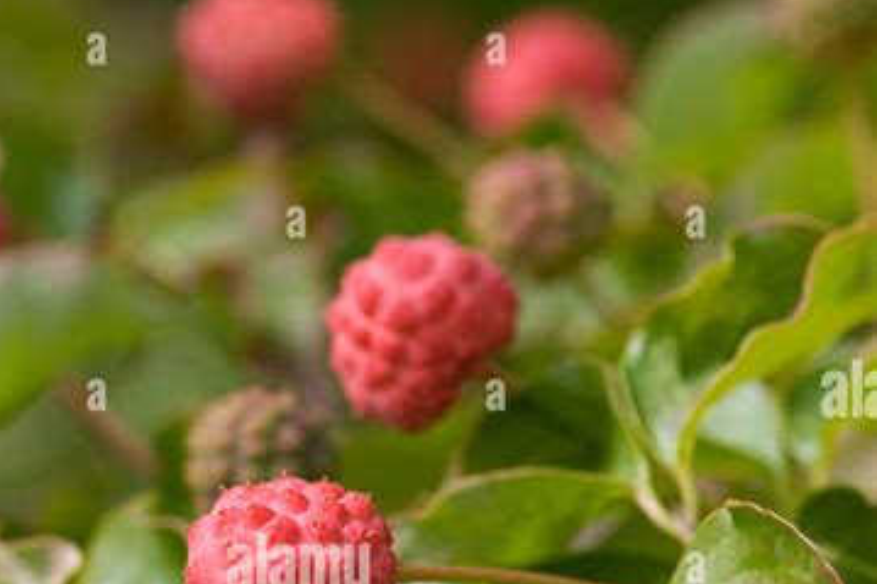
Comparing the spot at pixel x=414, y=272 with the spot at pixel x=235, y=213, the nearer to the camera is the spot at pixel x=414, y=272.
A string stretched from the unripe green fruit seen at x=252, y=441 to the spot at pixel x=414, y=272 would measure 1 in.
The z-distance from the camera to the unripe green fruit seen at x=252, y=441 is 16 in.
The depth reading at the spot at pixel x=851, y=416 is 15 in.
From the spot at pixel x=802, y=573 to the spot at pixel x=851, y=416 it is 2 in.
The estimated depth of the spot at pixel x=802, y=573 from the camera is 14 in.
